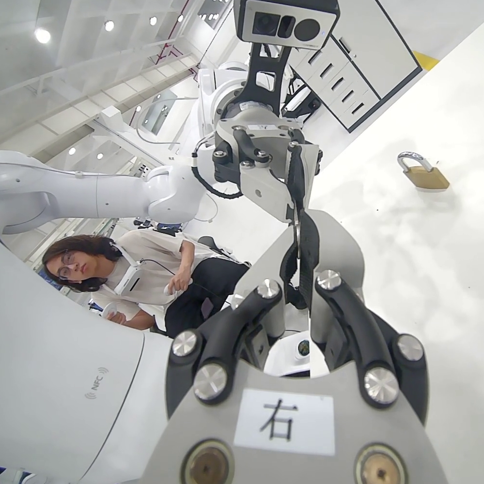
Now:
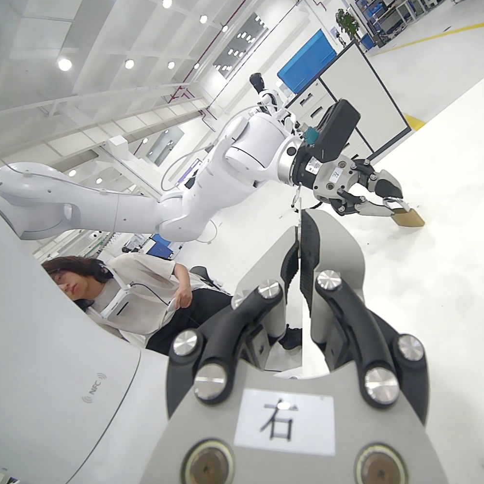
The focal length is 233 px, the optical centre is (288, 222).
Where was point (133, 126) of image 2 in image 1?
[123, 94]
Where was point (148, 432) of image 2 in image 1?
[158, 419]
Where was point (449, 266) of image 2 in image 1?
[477, 237]
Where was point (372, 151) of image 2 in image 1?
[379, 98]
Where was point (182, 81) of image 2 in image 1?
[167, 37]
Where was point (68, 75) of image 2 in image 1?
[49, 47]
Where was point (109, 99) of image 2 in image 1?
[94, 67]
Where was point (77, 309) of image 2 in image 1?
[71, 303]
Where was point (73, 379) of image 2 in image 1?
[75, 375]
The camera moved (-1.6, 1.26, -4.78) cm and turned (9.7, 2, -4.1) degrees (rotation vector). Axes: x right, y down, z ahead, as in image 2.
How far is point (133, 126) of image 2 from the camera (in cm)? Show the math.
In image 1: (123, 94)
Lens distortion: too large to triangulate
Estimated depth ~ 466.5 cm
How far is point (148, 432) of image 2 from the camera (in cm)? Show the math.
In image 1: (158, 419)
Lens distortion: too large to triangulate
Estimated depth ~ 27.7 cm
